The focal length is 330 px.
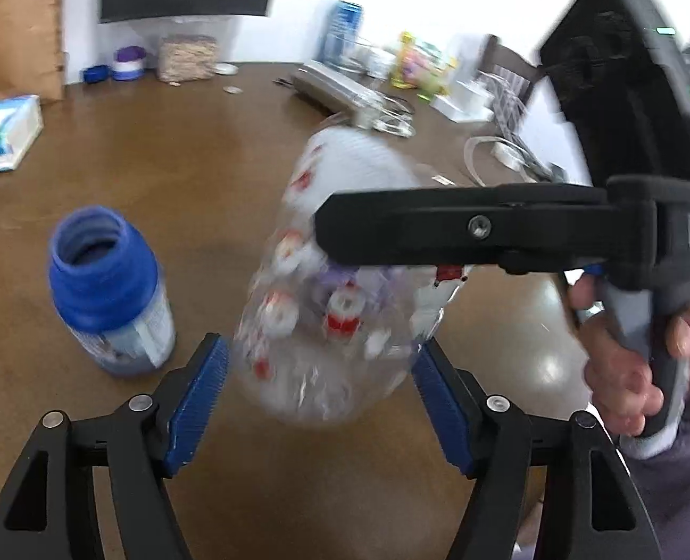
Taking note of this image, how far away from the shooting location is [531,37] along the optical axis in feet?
2.81

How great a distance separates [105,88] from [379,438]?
57.6cm

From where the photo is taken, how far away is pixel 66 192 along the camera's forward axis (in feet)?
0.73

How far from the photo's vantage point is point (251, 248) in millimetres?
261

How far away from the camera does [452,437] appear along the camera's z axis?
3.03 inches

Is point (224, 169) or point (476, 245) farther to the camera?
point (224, 169)

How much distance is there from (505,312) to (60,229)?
371 millimetres

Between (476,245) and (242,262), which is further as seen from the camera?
(242,262)

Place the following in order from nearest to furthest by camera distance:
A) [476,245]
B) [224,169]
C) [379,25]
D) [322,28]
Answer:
[476,245] → [224,169] → [322,28] → [379,25]

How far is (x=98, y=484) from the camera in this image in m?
0.12

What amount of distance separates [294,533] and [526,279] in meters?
0.37

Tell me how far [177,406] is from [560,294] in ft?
1.51

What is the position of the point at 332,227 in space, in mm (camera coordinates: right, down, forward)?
(-3, -13, 82)

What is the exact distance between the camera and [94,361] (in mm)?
164

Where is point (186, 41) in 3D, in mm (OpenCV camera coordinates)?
(-238, -365, 361)

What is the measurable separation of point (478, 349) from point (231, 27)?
64.0 centimetres

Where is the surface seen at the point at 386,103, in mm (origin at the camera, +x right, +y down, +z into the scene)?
(86, -337, 563)

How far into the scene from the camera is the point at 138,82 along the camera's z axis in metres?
0.37

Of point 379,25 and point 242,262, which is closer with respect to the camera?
point 242,262

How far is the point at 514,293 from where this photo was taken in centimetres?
34.4

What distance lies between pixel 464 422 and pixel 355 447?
0.14 m

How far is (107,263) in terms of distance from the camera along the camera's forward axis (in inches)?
4.41

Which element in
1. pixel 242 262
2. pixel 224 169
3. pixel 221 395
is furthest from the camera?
pixel 224 169
